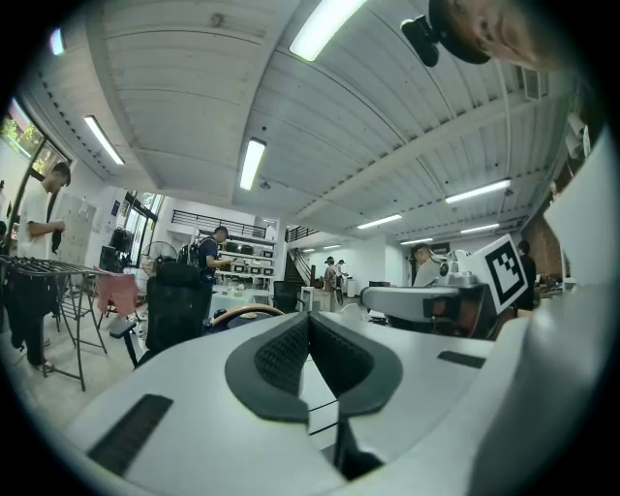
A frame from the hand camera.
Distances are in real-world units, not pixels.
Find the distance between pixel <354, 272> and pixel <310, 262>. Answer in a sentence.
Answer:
Pixel <310, 262> lies at a distance from pixel <354, 272> of about 81 in.
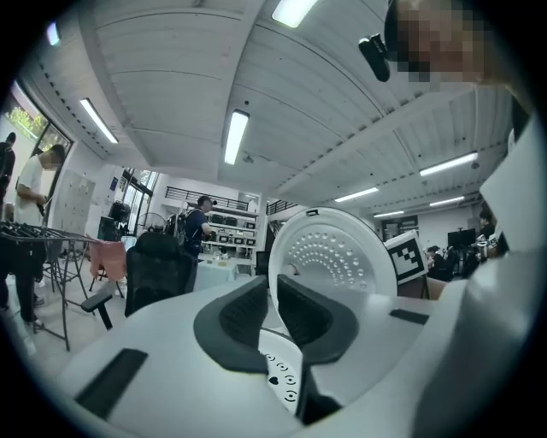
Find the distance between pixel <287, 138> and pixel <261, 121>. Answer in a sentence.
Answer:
Pixel <261, 121> lies at a distance from pixel <287, 138> of about 21 in.
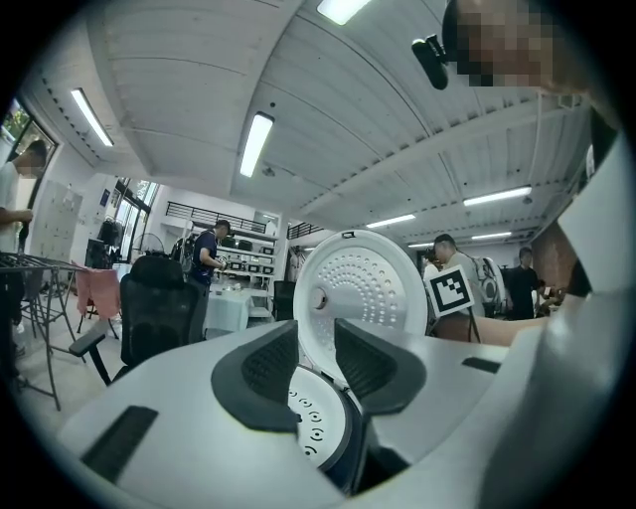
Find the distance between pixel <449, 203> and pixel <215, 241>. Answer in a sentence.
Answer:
Pixel <215, 241> lies at a distance from pixel <449, 203> of about 170 in.
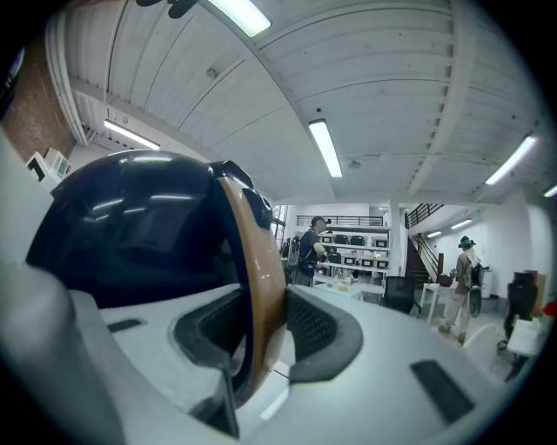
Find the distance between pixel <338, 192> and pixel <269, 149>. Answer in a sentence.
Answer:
Pixel <269, 149> lies at a distance from pixel <338, 192> of about 85 in.
